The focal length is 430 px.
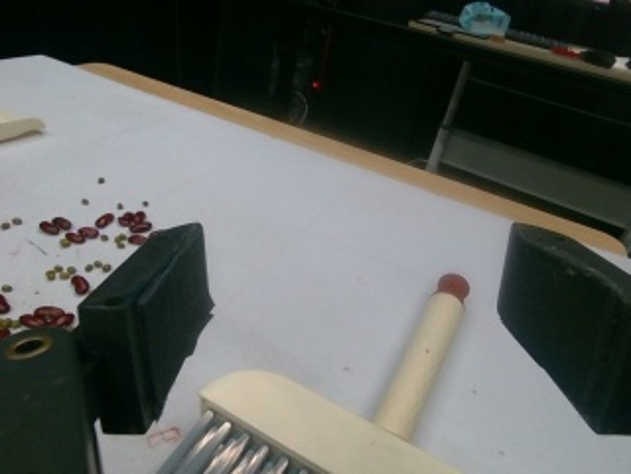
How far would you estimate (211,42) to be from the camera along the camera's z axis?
1677mm

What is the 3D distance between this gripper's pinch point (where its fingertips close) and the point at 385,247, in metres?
0.243

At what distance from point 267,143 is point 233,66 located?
4.518 ft

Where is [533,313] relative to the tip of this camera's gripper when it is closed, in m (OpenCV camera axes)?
(0.033, 0.009, -0.028)

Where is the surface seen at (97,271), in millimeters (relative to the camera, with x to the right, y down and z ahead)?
(-138, 22, 273)

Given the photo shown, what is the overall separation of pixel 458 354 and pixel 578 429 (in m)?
0.073

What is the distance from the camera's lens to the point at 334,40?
1.900 m

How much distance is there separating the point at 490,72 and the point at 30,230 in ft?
5.130

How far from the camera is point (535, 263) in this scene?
8.4cm

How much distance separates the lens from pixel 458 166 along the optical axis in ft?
5.543

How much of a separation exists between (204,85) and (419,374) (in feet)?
5.692

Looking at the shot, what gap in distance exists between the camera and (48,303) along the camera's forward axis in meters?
0.246

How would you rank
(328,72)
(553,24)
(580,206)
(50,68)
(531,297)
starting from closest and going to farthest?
(531,297) < (50,68) < (553,24) < (580,206) < (328,72)

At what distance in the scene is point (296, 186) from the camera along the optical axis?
41.4cm

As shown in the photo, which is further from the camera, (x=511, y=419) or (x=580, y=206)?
(x=580, y=206)

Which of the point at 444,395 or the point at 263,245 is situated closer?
the point at 444,395

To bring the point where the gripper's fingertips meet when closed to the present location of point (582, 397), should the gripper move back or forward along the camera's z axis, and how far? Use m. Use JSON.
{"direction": "back", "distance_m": 0.039}

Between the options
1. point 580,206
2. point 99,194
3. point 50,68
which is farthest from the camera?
point 580,206

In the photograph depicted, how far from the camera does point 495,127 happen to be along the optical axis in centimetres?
157.1

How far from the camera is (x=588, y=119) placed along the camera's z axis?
144.0 centimetres

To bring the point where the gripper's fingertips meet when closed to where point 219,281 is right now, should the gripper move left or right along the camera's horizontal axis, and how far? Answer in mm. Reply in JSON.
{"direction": "left", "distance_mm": 74}

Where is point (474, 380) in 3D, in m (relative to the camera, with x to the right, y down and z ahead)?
(0.094, 0.084, 0.251)

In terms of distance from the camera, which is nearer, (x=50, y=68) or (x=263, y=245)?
(x=263, y=245)

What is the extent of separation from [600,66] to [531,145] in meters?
0.519

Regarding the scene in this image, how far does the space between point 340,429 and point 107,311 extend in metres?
0.154

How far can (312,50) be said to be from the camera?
75.87 inches

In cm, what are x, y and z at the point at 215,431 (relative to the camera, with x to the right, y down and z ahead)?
(-4.4, 8.7, 19.2)
